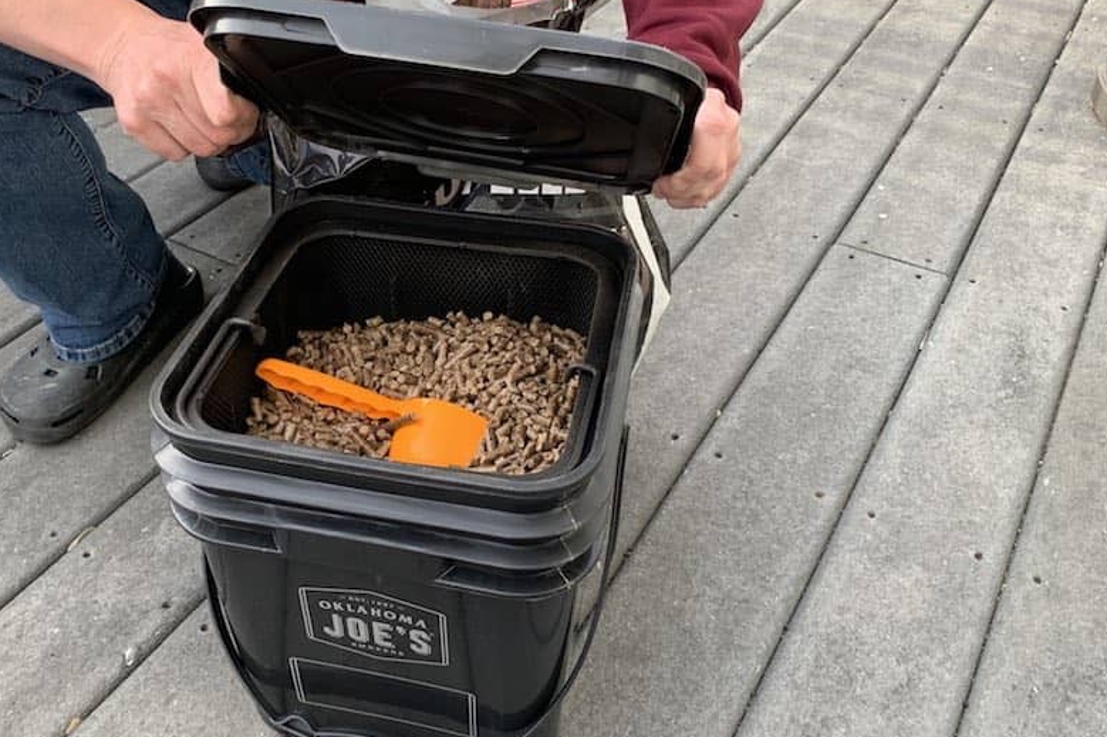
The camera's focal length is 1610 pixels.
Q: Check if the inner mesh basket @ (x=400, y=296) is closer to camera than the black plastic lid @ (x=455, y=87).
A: No.
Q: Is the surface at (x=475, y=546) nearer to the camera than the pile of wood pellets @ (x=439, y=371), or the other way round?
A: The surface at (x=475, y=546).
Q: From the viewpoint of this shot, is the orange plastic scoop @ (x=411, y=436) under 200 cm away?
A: Yes.
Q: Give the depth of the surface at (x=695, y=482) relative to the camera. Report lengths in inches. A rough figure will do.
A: 51 in.
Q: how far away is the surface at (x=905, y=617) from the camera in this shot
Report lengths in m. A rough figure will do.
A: 1.18 m.
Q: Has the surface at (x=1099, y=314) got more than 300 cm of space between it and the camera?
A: No.
